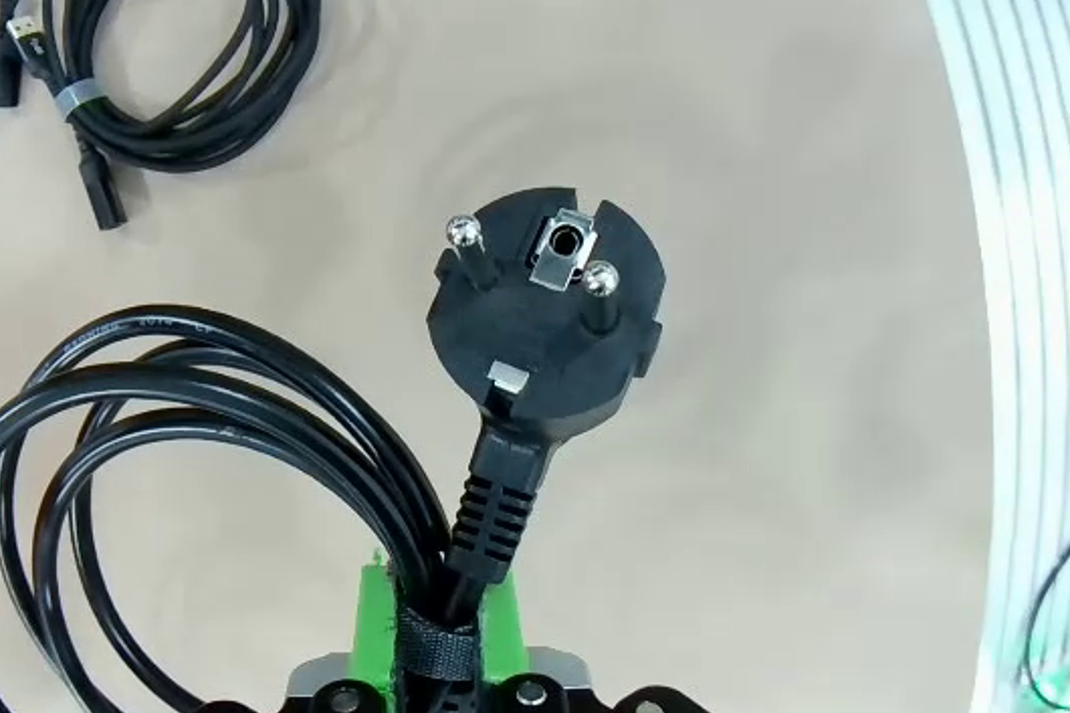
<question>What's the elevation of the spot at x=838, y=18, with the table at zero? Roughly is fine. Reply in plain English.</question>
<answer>Relative to the table, the height of the spot at x=838, y=18 is 0 mm.</answer>
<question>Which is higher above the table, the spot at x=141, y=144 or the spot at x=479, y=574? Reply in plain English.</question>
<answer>The one that's higher is the spot at x=479, y=574.</answer>
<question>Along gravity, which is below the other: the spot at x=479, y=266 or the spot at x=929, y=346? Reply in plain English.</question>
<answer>Of the spot at x=479, y=266 and the spot at x=929, y=346, the spot at x=929, y=346 is lower.</answer>
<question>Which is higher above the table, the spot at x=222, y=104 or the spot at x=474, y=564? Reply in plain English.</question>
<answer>The one that's higher is the spot at x=474, y=564.</answer>
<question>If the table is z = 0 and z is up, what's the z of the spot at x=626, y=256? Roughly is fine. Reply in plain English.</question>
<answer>The spot at x=626, y=256 is 183 mm above the table.</answer>
